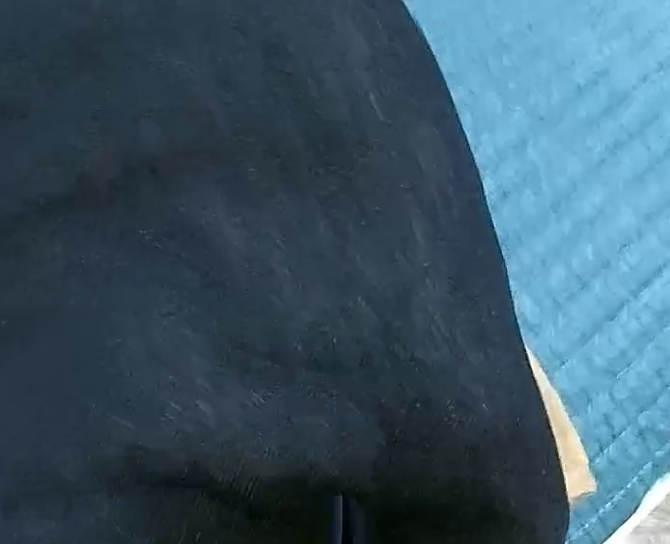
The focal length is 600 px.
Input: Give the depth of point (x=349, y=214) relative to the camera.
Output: ~14.9 cm.
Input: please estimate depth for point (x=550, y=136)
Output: ~28.4 cm.
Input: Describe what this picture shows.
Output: A large, dark, fabric-like item fills most of the view, with a blue quilted material beside it.
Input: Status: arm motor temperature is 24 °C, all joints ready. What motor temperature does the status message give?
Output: 24 °C
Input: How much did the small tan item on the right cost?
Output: I can't tell its price from the photo.
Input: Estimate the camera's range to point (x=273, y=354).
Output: ~13.7 cm.
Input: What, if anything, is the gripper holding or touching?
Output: I can't tell for sure, because the gripper and any point of contact aren't clearly visible.
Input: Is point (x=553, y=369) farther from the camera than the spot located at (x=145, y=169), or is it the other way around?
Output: Point (x=553, y=369).
